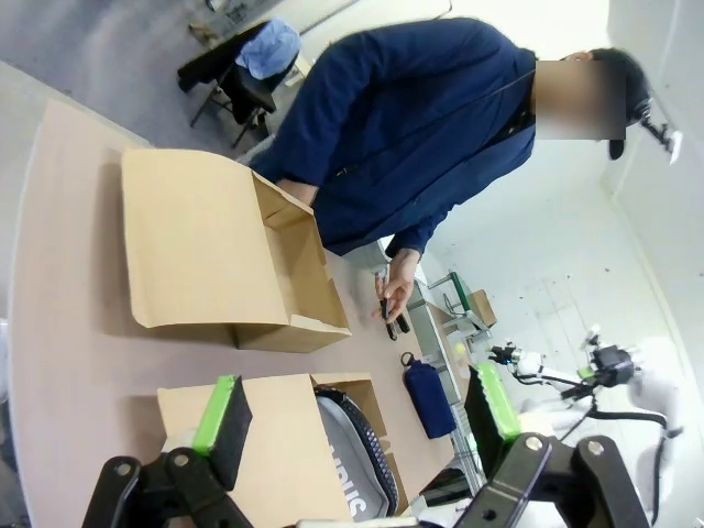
The camera's distance to point (x=47, y=411) comes out to 24.3 centimeters.
Weighing point (x=86, y=424) against point (x=462, y=187) for camera distance, the nearer is point (x=86, y=424).
The distance from the camera to point (x=70, y=75) is 122.4 centimeters.
The distance from the camera to point (x=503, y=42) is 66.6 centimeters.
Between point (x=94, y=56) and point (x=669, y=227), the nearer to the camera turns out to be point (x=94, y=56).
The segment joining point (x=94, y=56) and point (x=503, y=42) has a length of 173.8 centimeters.
Measured point to point, point (x=70, y=75) and point (x=462, y=187) are 159.4 centimeters apart.
Between point (x=669, y=227) and point (x=86, y=424), the distance is 339.1 centimeters.
